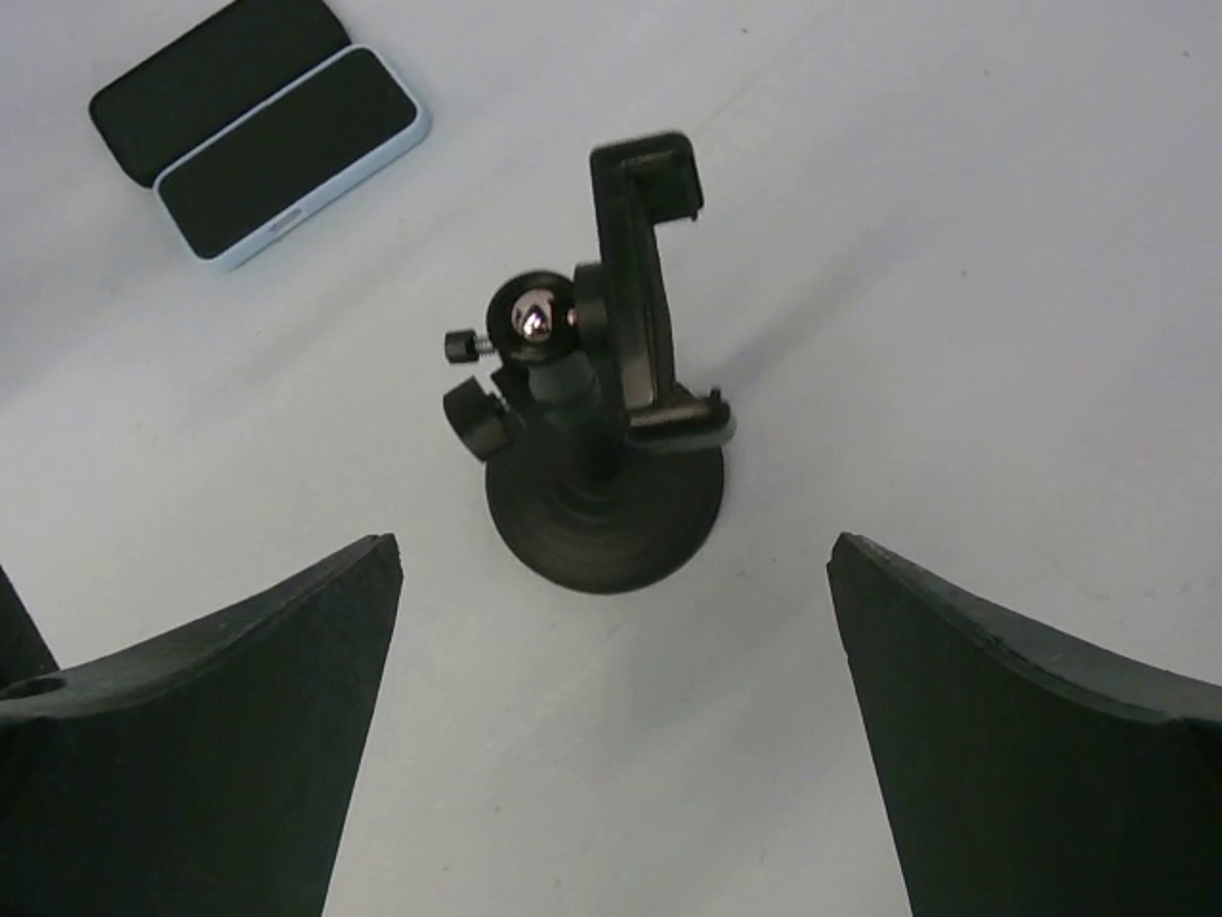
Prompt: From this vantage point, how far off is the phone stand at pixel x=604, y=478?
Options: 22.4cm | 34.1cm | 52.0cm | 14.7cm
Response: 34.1cm

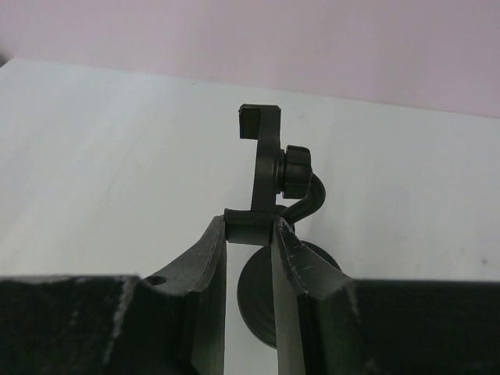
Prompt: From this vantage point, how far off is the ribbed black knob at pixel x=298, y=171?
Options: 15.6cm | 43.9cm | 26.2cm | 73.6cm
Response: 15.6cm

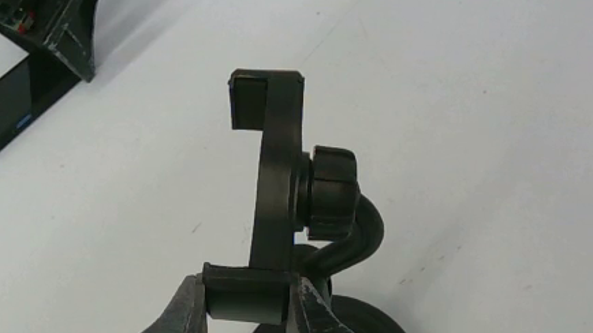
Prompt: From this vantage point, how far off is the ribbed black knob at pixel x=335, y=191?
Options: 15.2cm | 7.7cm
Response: 15.2cm

